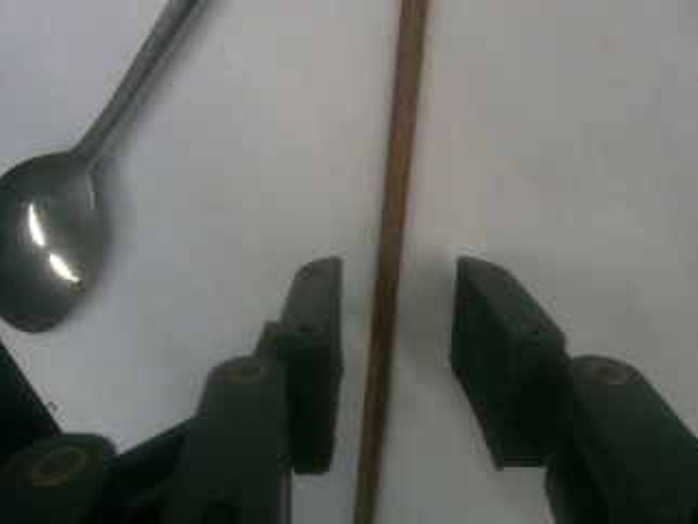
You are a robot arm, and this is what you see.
### Looking at this photo, what's the depth of the spoon seen at (40, 234)? Roughly is fine. Reply in plain English.
0.13 m from the camera.

### Looking at this photo, what's the depth of the spot at pixel (417, 389)? Roughly is fine. Reply in plain English.
0.12 m from the camera.

### Looking at this photo, what's the depth of the white bench seen at (633, 140)? Roughly is fine. Reply in plain English.
0.11 m from the camera.

### Looking at this photo, what's the depth of the chopstick seen at (395, 219)? Roughly is fine. Reply in plain English.
0.12 m from the camera.

### Looking at this photo, what's the depth of the spot at pixel (171, 252)? Roughly is fine. Reply in plain English.
0.13 m from the camera.

### Looking at this photo, what's the depth of the spot at pixel (430, 324)? Roughly is fine. Reply in plain English.
0.12 m from the camera.

### How much distance separates the camera from the spot at pixel (343, 134)? Roughly is fine. Reply in plain English.
0.12 m, roughly.

### Is the spot at pixel (49, 311) farther from the camera than the spot at pixel (131, 468)?
yes

